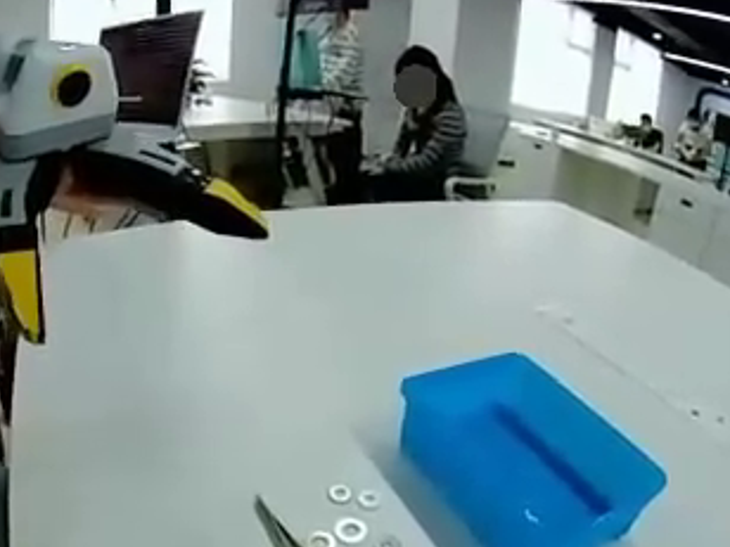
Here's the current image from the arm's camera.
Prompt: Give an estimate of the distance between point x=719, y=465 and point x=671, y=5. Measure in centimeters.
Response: About 568.7 centimeters.

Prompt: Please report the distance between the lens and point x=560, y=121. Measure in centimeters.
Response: About 538.5 centimeters.

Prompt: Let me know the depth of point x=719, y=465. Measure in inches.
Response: About 13.8 inches.

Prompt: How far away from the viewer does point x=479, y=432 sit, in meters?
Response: About 0.369 meters.

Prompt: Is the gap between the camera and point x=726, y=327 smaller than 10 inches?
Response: No.

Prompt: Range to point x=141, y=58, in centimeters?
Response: About 85.2 centimeters.

